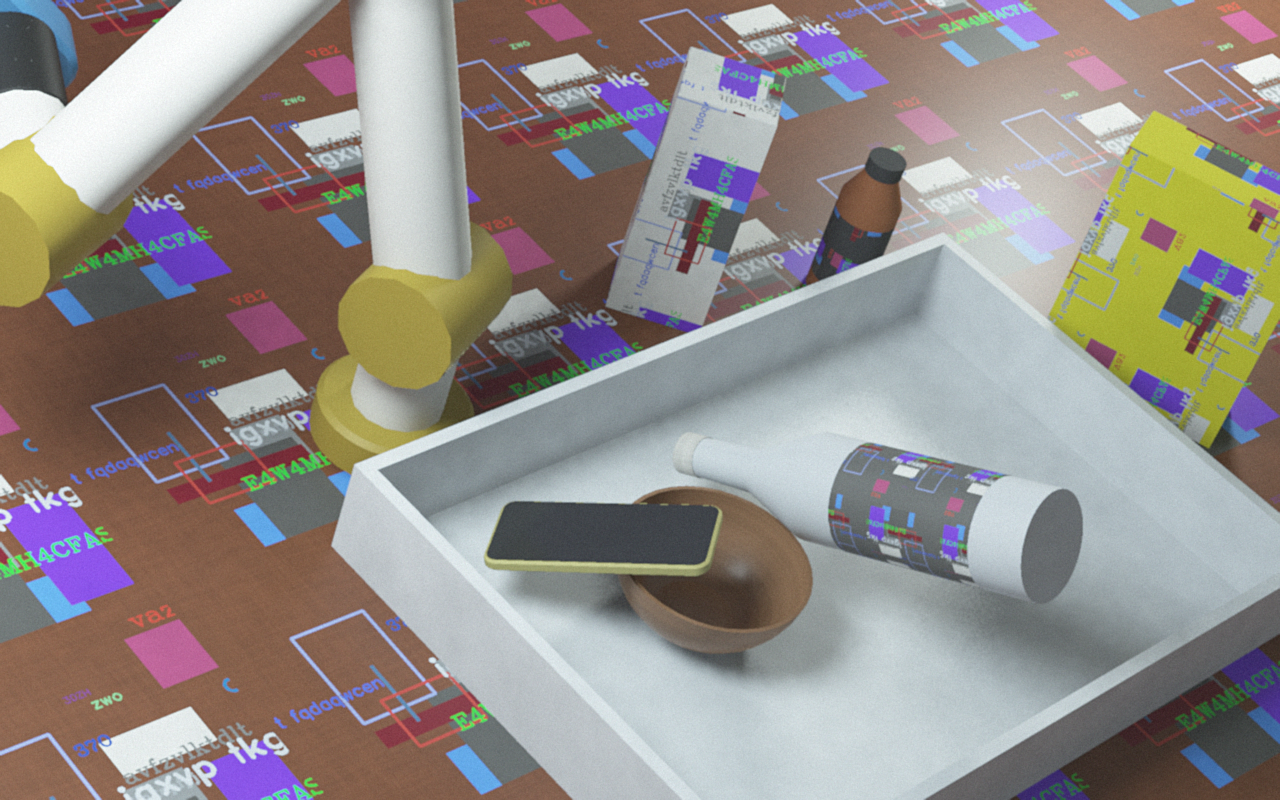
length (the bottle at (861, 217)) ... 0.3 ft
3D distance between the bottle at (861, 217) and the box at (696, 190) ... 0.5 ft
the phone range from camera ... 6.1 ft
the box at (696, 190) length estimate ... 0.7 ft
